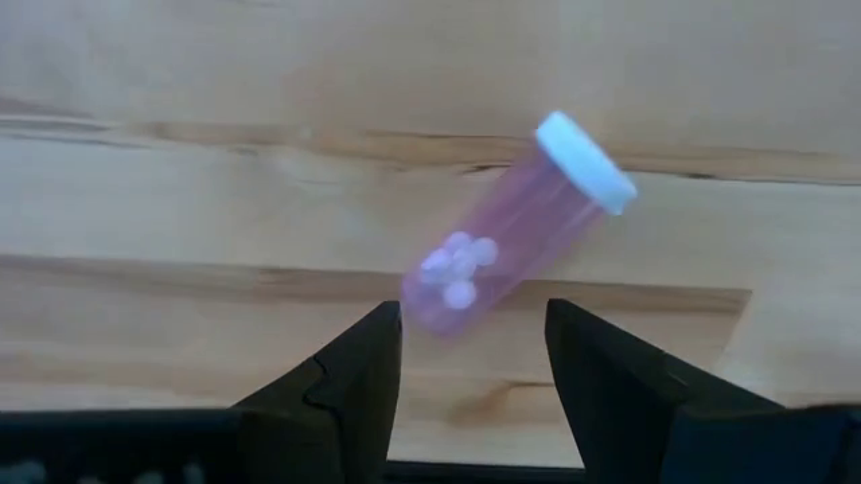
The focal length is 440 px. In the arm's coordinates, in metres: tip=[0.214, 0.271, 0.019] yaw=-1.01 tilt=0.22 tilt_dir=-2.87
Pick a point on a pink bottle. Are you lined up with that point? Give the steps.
Pink bottle: pixel (518, 230)
Going straight down, the gripper lands at: (478, 255)
Gap right in the picture ~ 0.011 m
Gap up in the picture ~ 0.008 m
Picture right, in the arm's axes = (cos(yaw), sin(yaw)) = (cos(-1.01), sin(-1.01)) = (0.532, -0.847)
Picture up, in the arm's axes = (-sin(yaw), cos(yaw)) = (0.847, 0.532)
Move = gap right * picture right + gap up * picture up = 0.011 * (0.532, -0.847) + 0.008 * (0.847, 0.532) = (0.013, -0.005) m
New position = tip + move = (0.214, 0.271) + (0.013, -0.005) = (0.227, 0.266) m
Distance to move = sqrt(0.013**2 + (-0.005)**2) = 0.014 m
Lined up (within 0.02 m)? 0.014 < 0.02, so yes
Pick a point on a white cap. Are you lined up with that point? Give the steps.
White cap: pixel (587, 160)
Going straight down, the gripper lands at: (478, 255)
Gap right in the picture ~ 0.026 m
Gap up in the picture ~ 0.033 m
Picture right, in the arm's axes = (cos(yaw), sin(yaw)) = (cos(-1.01), sin(-1.01)) = (0.532, -0.847)
Picture up, in the arm's axes = (-sin(yaw), cos(yaw)) = (0.847, 0.532)
Move = gap right * picture right + gap up * picture up = 0.026 * (0.532, -0.847) + 0.033 * (0.847, 0.532) = (0.042, -0.004) m
New position = tip + move = (0.214, 0.271) + (0.042, -0.004) = (0.256, 0.267) m
Distance to move = sqrt(0.042**2 + (-0.004)**2) = 0.042 m
Lined up (within 0.02 m)? 0.042 >= 0.02, so no
